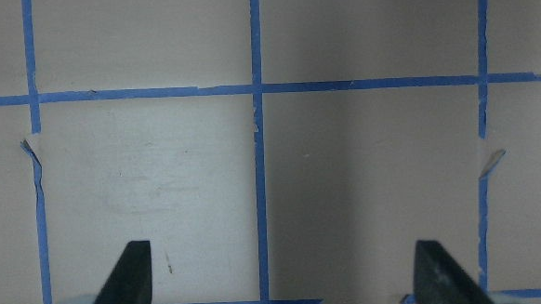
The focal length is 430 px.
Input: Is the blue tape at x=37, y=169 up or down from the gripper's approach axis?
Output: You'd move down.
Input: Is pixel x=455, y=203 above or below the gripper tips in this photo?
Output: In the photo, pixel x=455, y=203 is above the gripper tips.
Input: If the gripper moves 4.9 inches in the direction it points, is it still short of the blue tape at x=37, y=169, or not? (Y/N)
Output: Y
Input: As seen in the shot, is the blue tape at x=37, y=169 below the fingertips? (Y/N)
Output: N.
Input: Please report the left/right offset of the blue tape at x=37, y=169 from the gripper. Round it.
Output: Probably 9 inches left.
